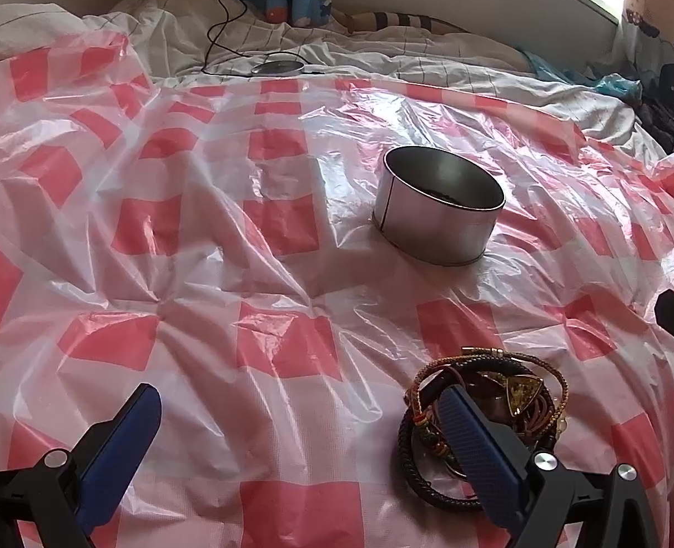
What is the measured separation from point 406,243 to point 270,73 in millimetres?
490

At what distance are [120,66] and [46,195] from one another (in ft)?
0.980

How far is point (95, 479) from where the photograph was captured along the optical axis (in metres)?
0.054

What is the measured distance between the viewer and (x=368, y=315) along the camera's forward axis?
21.0 centimetres

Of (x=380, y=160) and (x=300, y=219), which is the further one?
(x=380, y=160)

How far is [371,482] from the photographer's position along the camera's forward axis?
124 mm

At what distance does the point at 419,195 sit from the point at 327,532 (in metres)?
0.197

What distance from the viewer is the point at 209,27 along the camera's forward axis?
0.610 m

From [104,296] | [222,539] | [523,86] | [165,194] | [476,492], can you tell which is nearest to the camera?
[476,492]

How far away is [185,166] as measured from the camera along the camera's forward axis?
0.270 meters

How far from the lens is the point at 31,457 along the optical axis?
0.083m

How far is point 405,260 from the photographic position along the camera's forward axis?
24.3 cm

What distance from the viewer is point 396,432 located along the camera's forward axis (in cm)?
15.0

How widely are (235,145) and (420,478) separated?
1.044 ft

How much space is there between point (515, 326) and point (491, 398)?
0.258 feet

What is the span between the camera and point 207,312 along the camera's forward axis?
0.614ft

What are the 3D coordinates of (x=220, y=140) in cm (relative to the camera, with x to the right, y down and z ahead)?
(-11.7, -13.9, 32.0)

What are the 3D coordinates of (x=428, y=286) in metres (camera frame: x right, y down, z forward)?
(0.062, 0.008, 0.226)

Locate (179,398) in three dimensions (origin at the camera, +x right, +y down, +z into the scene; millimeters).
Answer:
(-75, 60, 145)

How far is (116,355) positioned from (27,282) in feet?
0.286

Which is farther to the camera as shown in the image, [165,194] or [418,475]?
[165,194]

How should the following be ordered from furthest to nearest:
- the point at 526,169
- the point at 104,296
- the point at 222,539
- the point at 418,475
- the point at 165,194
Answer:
the point at 526,169, the point at 165,194, the point at 104,296, the point at 418,475, the point at 222,539

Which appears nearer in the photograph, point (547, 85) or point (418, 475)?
point (418, 475)
